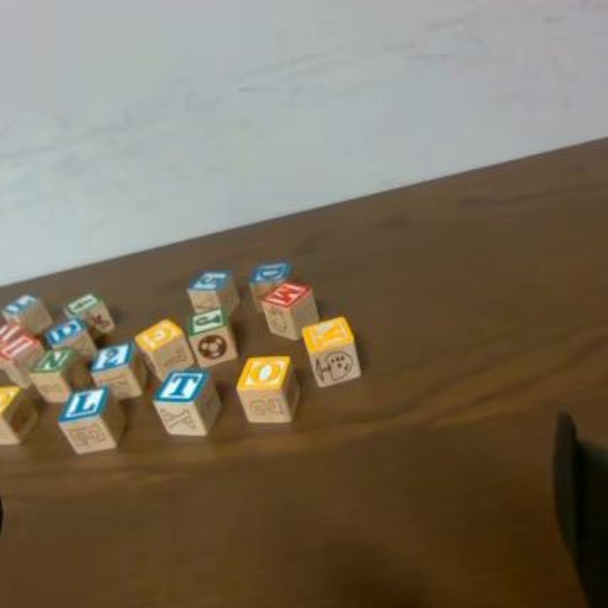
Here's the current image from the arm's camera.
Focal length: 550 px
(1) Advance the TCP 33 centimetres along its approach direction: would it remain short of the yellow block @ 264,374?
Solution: no
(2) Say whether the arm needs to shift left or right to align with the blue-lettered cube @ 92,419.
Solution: left
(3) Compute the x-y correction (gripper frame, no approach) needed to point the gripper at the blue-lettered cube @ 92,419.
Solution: 11.3 centimetres to the left / 14.5 centimetres down
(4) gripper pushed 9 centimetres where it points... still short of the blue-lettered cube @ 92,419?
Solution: yes
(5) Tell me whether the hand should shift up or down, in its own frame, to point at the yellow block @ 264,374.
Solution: down
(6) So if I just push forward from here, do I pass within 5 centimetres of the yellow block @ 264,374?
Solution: no
